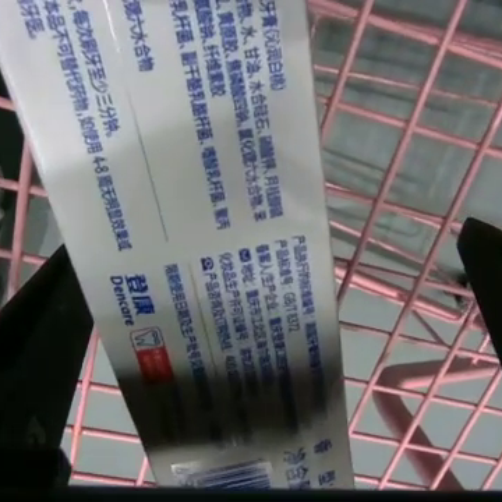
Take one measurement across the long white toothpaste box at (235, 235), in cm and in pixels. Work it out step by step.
True span ≈ 4.2 cm
Edges: (69, 254), (328, 226)
Span in pixels = √((328 − 69)² + (254 − 226)²) = 261 px
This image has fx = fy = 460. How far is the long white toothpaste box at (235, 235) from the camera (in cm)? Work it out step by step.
Distance from the camera = focal length × true span ÷ span in pixels = 460 × 4.2 ÷ 261 = 7.4 cm
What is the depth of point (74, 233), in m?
0.071
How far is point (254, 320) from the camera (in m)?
0.082
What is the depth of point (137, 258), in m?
0.074
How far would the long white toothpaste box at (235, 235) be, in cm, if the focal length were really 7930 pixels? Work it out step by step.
Distance from the camera = focal length × true span ÷ span in pixels = 7930 × 4.2 ÷ 261 = 127.6 cm
